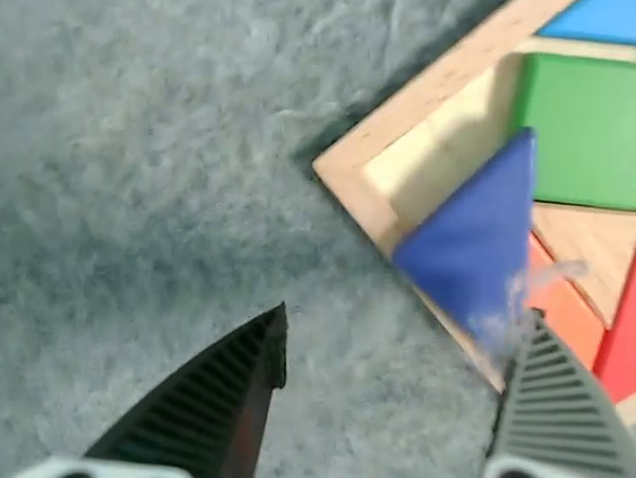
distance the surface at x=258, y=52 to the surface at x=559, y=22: 75 mm
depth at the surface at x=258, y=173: 150 mm
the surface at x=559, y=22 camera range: 123 mm
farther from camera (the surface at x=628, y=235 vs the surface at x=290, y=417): The surface at x=290, y=417
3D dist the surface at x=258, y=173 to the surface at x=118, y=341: 78 mm
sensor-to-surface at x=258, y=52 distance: 139 mm
